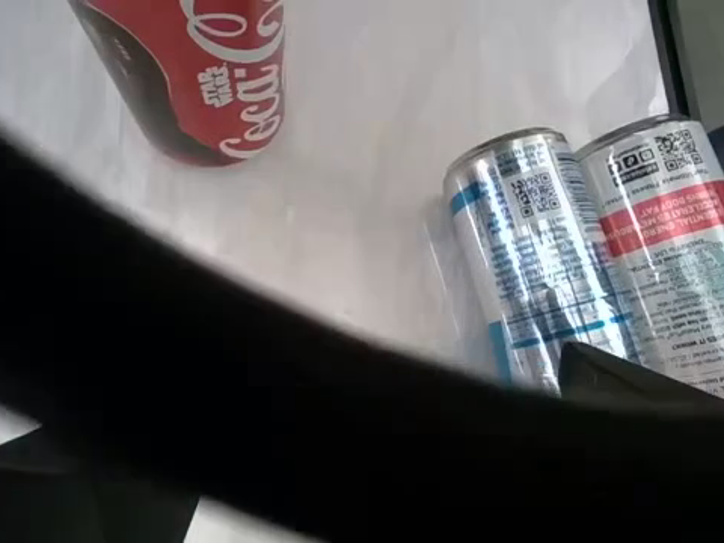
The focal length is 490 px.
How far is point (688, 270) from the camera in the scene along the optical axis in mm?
180

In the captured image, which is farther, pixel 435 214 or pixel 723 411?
pixel 435 214

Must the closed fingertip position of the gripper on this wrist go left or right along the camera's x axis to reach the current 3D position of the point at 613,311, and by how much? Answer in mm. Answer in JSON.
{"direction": "right", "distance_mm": 81}

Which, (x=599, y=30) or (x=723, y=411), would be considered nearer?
(x=723, y=411)

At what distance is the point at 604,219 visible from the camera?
0.20 meters

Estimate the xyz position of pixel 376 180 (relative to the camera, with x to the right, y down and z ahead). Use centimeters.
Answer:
(0.6, -4.2, 22.9)

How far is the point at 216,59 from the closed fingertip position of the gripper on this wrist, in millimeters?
105

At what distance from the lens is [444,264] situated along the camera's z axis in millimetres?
223

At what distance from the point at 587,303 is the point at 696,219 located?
54mm

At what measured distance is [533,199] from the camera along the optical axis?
179 millimetres

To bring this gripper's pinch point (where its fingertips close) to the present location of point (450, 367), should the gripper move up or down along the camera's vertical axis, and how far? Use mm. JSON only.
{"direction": "down", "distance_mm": 21}

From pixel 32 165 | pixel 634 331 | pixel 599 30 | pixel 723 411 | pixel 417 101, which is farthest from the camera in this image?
pixel 599 30

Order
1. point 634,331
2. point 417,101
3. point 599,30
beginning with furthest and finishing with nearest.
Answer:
point 599,30 → point 417,101 → point 634,331

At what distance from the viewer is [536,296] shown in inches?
6.93

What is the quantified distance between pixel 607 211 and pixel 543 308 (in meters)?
0.05

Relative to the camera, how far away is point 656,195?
18.5 cm

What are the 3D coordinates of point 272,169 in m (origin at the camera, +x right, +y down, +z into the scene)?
(-0.041, -0.046, 0.223)

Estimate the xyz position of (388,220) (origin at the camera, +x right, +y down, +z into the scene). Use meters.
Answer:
(0.012, -0.023, 0.225)

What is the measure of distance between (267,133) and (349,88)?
2.20 inches

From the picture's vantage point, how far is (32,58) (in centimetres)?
21.9

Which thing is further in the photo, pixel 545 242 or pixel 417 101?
pixel 417 101

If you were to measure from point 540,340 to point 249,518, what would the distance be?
5.07 inches

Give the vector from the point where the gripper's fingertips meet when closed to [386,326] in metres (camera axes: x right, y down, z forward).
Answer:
(0.004, 0.004, 0.103)

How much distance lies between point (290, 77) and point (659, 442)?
21.5 centimetres

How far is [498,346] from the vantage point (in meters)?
0.19

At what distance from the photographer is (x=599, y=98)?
0.26 meters

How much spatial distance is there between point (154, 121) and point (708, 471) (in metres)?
0.19
